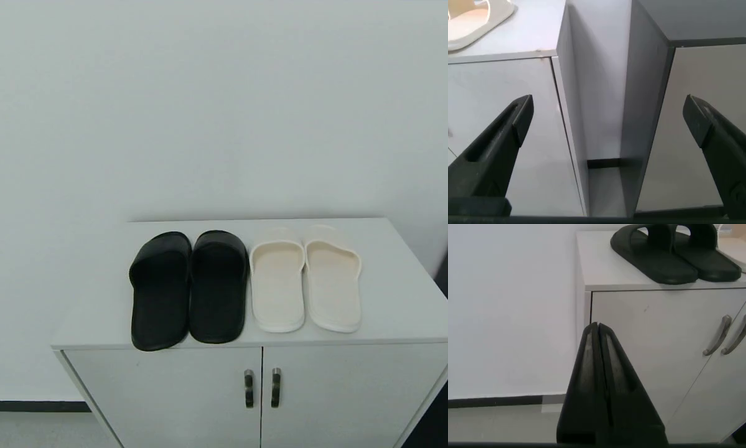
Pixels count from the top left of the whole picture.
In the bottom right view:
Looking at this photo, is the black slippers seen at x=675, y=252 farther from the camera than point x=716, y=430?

no

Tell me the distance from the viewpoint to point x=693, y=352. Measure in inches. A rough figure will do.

16

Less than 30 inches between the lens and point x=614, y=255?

yes

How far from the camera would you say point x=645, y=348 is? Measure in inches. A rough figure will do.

15

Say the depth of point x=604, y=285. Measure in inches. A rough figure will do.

11

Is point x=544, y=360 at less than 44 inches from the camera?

yes

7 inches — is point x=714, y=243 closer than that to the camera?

no

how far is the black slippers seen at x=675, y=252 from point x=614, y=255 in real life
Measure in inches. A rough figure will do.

4

